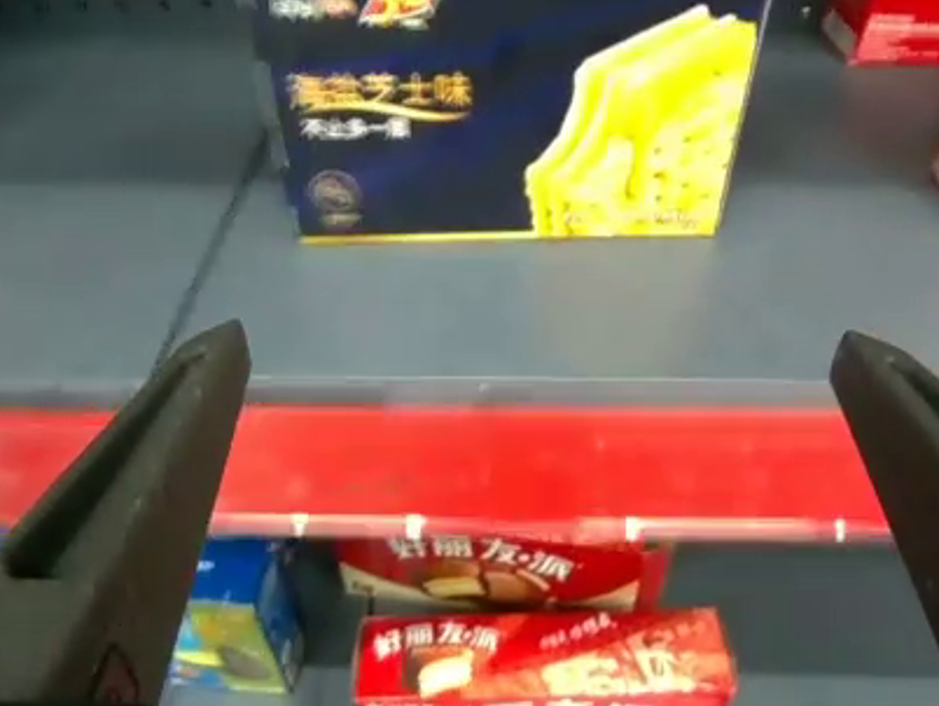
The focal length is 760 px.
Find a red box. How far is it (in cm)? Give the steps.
Pixel: (592, 686)
Edge pixels: (355, 694), (734, 683)
Size in the image = √((734 − 355)² + (694 − 683)²) = 379 px
Physical size ≈ 24.1 cm
Distance = focal length × physical size ÷ size in the image = 760 × 24.1 ÷ 379 = 48.3 cm
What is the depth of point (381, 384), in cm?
23.8
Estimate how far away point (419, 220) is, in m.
0.289
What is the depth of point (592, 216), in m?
0.290
